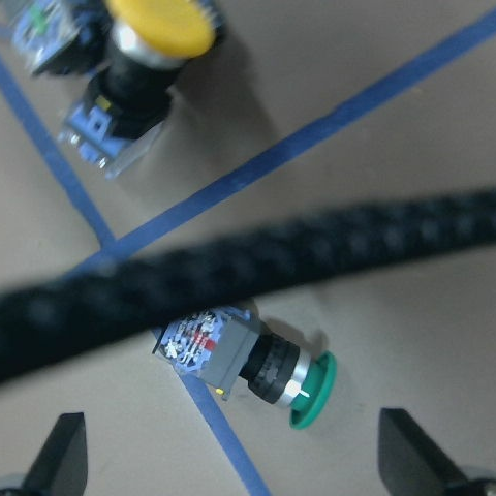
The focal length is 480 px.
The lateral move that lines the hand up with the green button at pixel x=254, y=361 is 1.5 centimeters right.
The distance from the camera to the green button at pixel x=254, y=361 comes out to 21.3 centimeters.
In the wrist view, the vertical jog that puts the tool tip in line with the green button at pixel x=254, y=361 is 0.2 centimeters up.
